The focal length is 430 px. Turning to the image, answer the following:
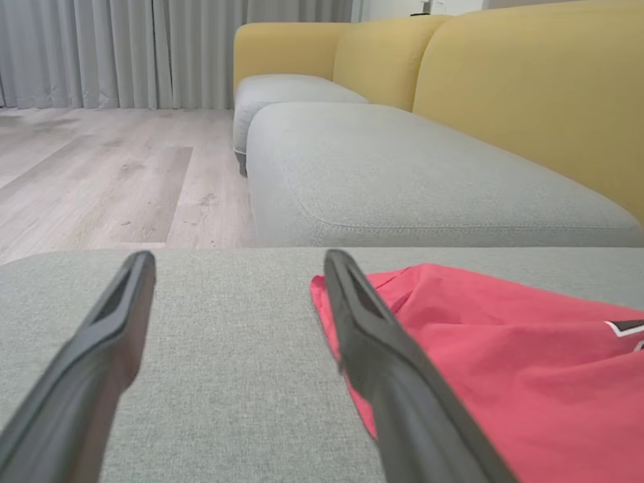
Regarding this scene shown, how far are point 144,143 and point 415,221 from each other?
6.764ft

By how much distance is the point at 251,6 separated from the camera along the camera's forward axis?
326.9cm

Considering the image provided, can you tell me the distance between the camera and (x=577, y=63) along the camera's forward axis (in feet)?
3.065

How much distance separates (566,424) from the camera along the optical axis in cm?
23.0

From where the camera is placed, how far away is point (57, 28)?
295.1 cm

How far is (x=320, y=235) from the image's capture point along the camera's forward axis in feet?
2.025

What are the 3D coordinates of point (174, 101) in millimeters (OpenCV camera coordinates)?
(-1241, -1196, 3413)

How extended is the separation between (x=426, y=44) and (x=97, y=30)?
2.728 m

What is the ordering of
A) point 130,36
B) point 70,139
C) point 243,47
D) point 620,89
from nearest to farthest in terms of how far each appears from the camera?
1. point 620,89
2. point 70,139
3. point 243,47
4. point 130,36

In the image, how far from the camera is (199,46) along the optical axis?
3288 millimetres

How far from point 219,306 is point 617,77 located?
34.14 inches

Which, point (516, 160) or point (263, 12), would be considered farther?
point (263, 12)

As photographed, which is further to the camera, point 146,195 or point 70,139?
point 70,139

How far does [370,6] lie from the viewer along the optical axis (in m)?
2.998

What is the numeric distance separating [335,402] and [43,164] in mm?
2060

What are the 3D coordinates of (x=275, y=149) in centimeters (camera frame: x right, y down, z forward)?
(-10.8, -21.5, 98.6)

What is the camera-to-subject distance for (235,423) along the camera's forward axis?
22.6 cm

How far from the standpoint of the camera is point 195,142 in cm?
235.1

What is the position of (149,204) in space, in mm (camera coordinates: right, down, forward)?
(-627, -135, 1464)

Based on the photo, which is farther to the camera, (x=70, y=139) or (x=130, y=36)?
(x=130, y=36)

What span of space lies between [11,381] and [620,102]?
39.04 inches

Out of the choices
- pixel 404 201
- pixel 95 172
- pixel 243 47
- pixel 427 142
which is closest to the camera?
pixel 404 201

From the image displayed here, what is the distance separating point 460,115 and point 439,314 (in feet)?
3.812
